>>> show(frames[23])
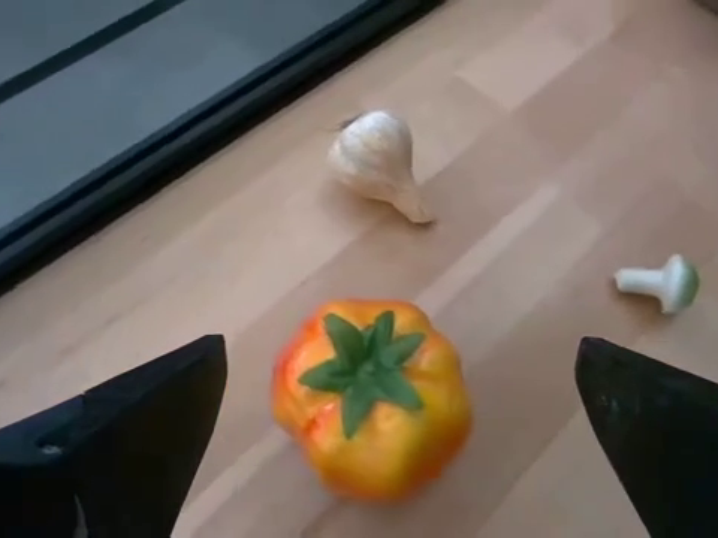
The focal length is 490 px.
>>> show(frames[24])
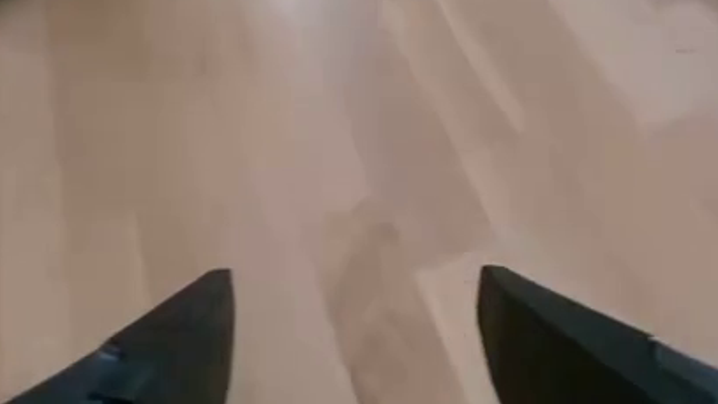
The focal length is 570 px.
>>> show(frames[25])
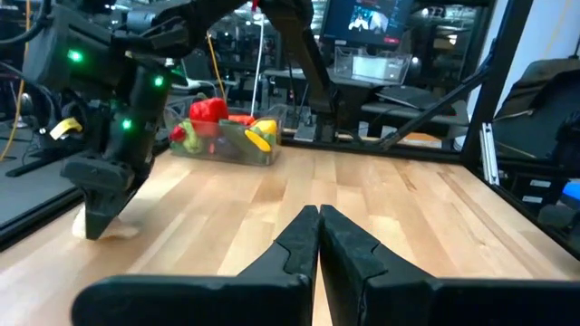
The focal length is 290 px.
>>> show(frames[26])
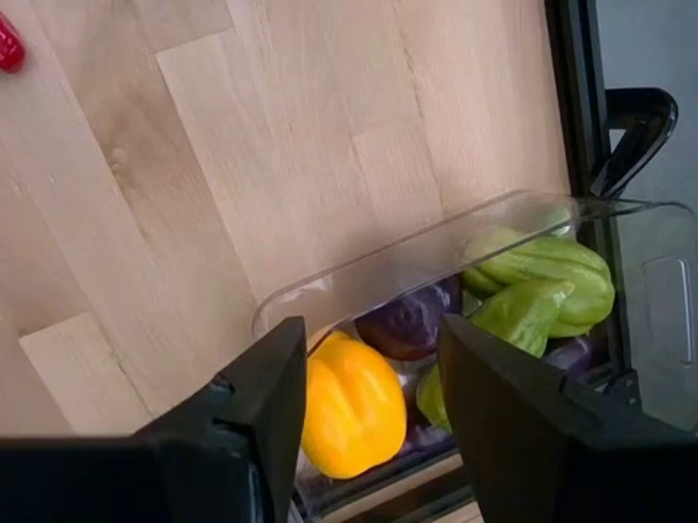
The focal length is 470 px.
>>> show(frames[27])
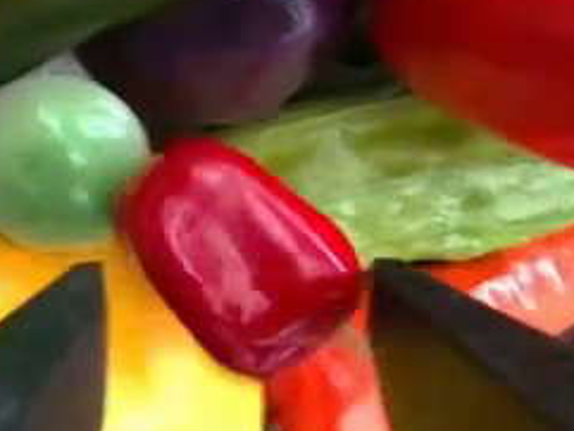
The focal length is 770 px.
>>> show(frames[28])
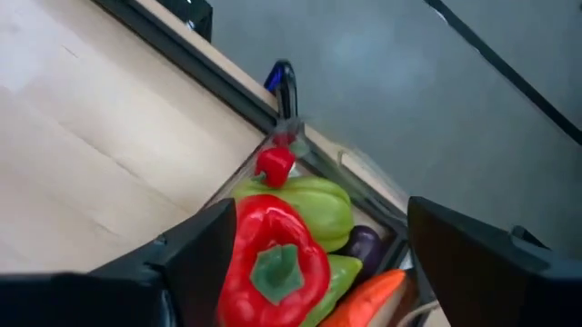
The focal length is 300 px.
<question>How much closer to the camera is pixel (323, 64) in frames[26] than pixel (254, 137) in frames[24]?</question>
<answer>3.1 inches.</answer>
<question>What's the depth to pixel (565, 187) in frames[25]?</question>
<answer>28.1 inches.</answer>
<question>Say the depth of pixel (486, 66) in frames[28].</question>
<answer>57.8 inches.</answer>
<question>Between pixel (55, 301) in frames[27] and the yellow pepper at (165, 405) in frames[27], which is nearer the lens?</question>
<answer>Pixel (55, 301) in frames[27].</answer>
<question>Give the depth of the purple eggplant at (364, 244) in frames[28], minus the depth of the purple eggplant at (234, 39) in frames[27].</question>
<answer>5.6 inches.</answer>
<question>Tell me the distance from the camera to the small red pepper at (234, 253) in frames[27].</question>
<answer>4.5 inches.</answer>
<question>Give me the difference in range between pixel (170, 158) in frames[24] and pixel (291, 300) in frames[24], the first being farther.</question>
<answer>2.1 inches.</answer>
